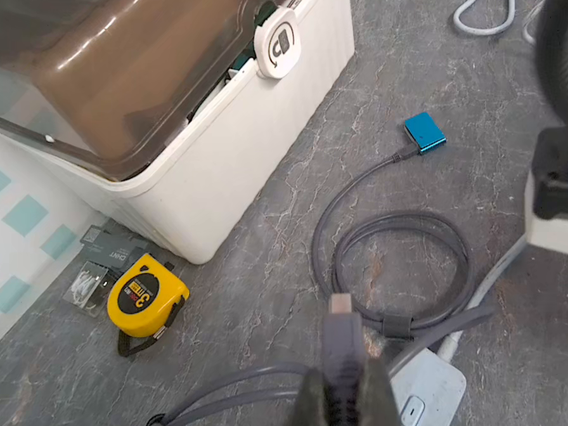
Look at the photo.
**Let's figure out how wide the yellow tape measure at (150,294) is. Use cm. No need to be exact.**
6 centimetres.

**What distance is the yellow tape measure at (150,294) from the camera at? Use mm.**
356 millimetres.

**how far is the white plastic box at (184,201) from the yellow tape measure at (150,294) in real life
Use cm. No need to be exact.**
9 centimetres.

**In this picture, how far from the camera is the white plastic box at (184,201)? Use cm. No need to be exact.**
33 centimetres.

